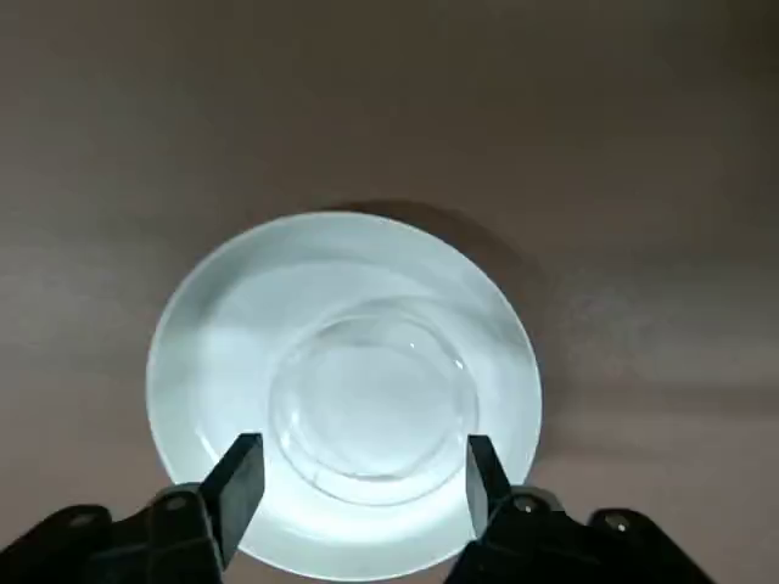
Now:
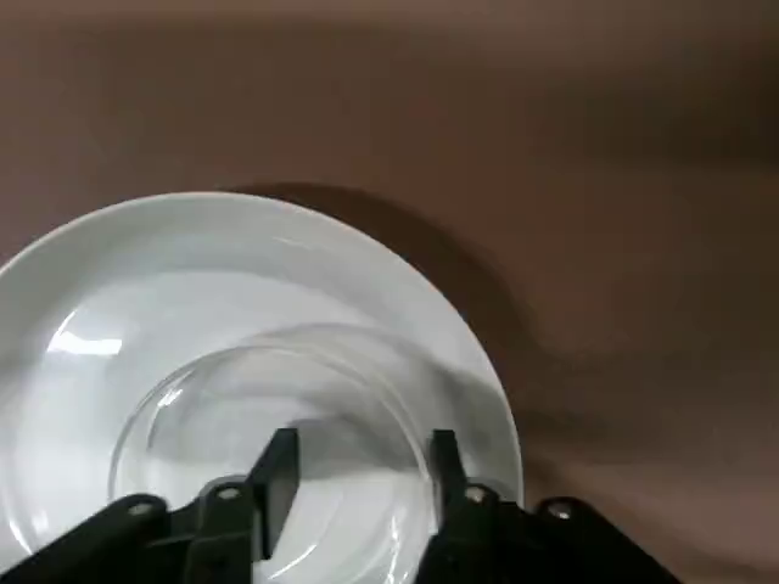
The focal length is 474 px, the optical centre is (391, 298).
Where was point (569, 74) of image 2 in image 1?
[574, 116]
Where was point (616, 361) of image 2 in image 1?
[606, 318]
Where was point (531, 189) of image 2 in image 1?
[547, 198]
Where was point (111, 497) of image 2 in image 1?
[251, 414]
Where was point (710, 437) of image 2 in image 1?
[672, 370]
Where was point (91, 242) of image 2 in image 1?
[246, 241]
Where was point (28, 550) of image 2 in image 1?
[202, 447]
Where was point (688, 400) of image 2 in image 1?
[657, 345]
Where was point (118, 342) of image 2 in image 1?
[256, 308]
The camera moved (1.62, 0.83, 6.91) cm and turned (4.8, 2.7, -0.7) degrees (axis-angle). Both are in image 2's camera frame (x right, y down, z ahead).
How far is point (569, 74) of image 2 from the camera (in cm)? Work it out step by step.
Match in image 1: (574, 116)
Lens distortion: small
Without the rotation = (574, 116) rotated by (-4.8, -2.7, 0.7) degrees = (546, 165)
Disparity in y = 165 - 74 = 91 px
Pixels from centre = 165 - 298 = -133 px
Depth = (focal length · move down - pixels from centre · move ahead) / disparity = (474 · 0.83 - (-133) · 6.91) / 91 = (393.42 - (-919.03)) / 91 = 1312.45 / 91 = 14.4 cm
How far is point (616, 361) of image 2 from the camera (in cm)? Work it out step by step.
Match in image 1: (606, 318)
Lens distortion: small
Without the rotation = (606, 318) rotated by (-4.8, -2.7, 0.7) degrees = (581, 360)
Disparity in x = 581 - 616 = -35 px
Pixels from centre = 581 - 391 = 190 px
Depth = (focal length · move right - pixels from centre · move ahead) / disparity = (474 · 1.62 - 190 · 6.91) / (-35) = (767.88 - 1312.9) / (-35) = -545.02 / (-35) = 15.6 cm
